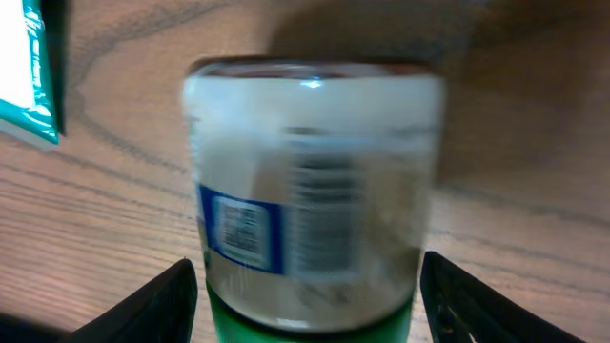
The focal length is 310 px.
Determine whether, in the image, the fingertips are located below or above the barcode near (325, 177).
below
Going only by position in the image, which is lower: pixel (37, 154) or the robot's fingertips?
the robot's fingertips
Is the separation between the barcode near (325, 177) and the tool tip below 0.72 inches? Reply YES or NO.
NO
